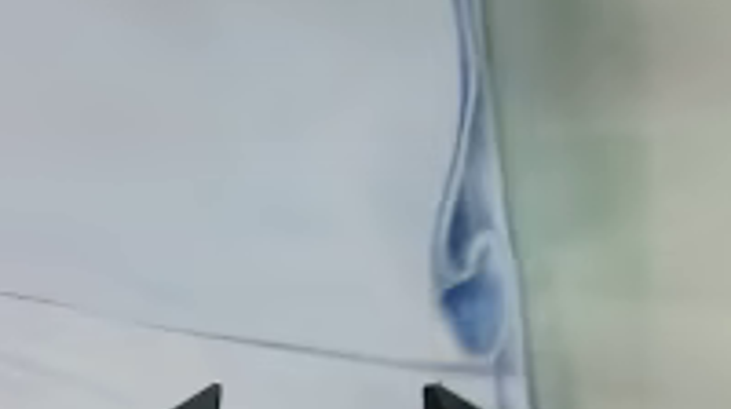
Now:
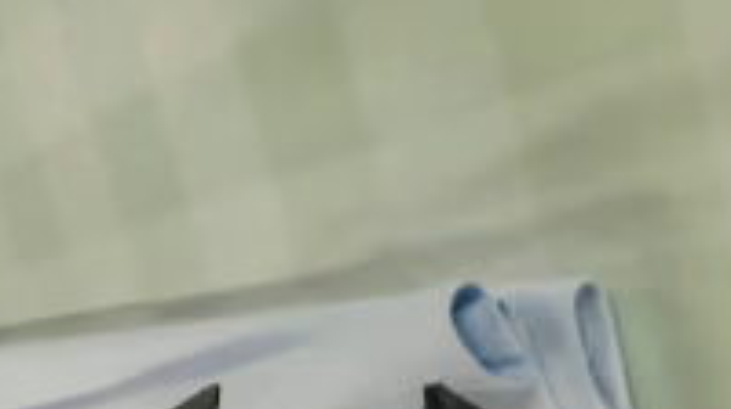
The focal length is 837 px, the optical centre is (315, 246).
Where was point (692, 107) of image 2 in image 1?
out of view
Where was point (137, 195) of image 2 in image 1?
out of view
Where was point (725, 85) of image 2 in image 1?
out of view
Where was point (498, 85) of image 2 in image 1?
out of view
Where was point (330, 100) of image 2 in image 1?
out of view
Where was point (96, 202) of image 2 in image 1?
out of view
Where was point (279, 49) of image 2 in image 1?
out of view
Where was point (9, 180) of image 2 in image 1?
out of view
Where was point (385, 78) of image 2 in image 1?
out of view
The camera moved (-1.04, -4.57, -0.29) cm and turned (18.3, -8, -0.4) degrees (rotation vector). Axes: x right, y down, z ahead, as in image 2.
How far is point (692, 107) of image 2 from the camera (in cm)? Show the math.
Match in image 1: out of view, so can't triangulate
Depth by eye ~ 16.3 cm
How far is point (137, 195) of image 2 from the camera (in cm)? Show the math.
Match in image 1: out of view, so can't triangulate
Depth by eye ~ 28.5 cm
